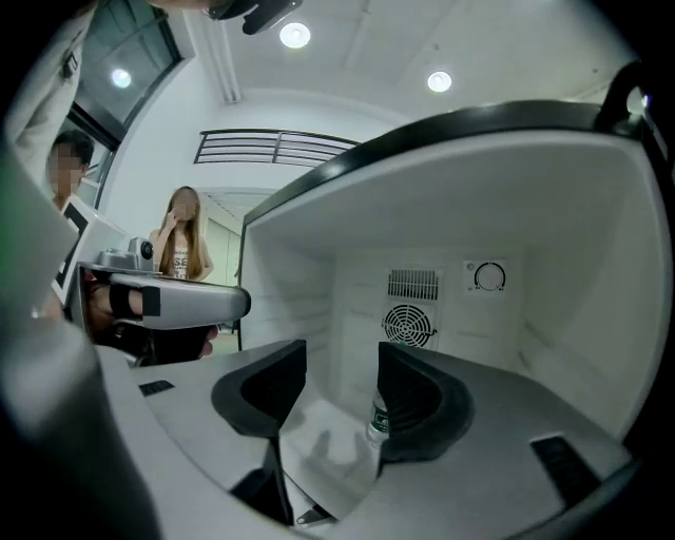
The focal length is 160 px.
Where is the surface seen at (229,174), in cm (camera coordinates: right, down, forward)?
(-168.4, -142.1, 198.6)

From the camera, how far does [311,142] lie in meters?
2.385

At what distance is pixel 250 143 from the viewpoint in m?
2.166

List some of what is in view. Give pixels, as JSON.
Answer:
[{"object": "fridge", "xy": [527, 211]}, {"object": "little bottle", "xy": [377, 420]}]

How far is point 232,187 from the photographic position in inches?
79.23

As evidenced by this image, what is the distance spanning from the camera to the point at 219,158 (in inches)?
81.10

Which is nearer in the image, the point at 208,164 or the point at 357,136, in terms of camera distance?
the point at 208,164

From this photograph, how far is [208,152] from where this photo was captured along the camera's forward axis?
1993mm

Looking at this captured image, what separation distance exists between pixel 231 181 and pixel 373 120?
3.117m

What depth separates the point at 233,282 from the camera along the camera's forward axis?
4601 millimetres

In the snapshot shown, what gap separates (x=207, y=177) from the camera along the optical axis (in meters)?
1.905

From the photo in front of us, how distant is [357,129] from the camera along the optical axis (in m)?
2.616

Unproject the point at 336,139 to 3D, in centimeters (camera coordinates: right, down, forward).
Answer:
(-3.1, -232.2, 248.0)

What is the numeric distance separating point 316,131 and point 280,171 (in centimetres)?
119.5

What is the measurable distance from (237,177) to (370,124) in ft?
9.282

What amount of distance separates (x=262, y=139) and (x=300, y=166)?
90.6 centimetres
